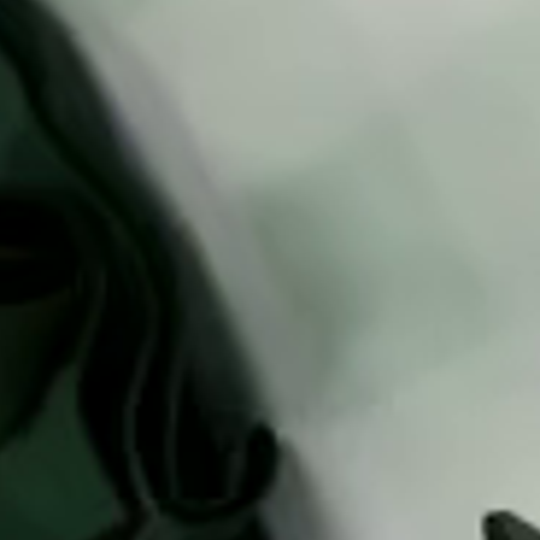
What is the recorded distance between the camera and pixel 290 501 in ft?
0.901

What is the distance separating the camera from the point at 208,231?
0.883ft

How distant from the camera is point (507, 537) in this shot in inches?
7.24

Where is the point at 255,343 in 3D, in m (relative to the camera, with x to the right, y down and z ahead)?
(-0.003, 0.015, 0.269)

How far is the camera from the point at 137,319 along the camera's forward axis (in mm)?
262

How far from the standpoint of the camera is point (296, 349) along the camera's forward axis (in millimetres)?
261

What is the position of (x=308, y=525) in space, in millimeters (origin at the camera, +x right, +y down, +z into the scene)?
(8, 52, 273)

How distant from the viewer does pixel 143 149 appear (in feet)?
0.901

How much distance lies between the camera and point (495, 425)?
23.4cm

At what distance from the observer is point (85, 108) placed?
0.272 metres

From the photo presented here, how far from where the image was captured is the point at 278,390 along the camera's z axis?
26.8cm
